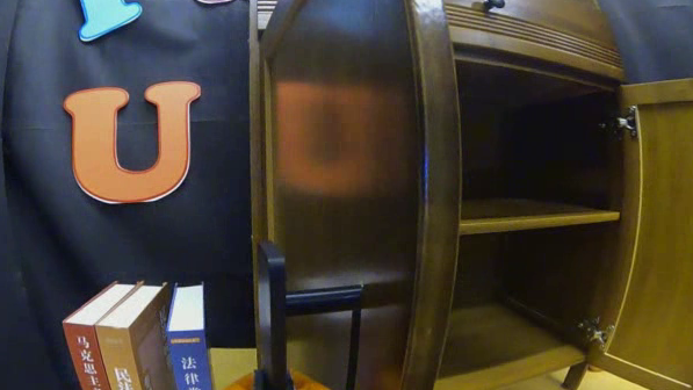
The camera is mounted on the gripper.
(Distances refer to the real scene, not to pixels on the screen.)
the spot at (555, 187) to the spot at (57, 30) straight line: 111.5 cm.
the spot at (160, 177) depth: 68.6 cm.
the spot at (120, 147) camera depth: 66.5 cm.
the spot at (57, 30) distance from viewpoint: 58.2 cm.
